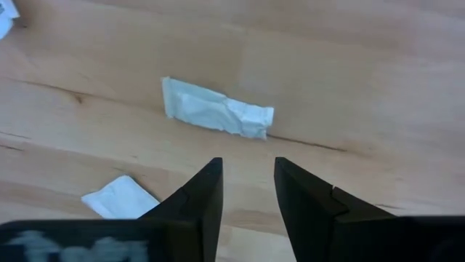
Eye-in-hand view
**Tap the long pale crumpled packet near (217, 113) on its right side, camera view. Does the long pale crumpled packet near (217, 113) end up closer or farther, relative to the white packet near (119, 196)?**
Closer.

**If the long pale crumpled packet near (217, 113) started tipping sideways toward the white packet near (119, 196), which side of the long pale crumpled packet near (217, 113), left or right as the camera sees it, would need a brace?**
Left.

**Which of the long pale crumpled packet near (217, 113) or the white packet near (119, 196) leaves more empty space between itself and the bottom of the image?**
The long pale crumpled packet.

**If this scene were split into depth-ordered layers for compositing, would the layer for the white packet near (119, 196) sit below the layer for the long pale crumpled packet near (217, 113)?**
Yes.

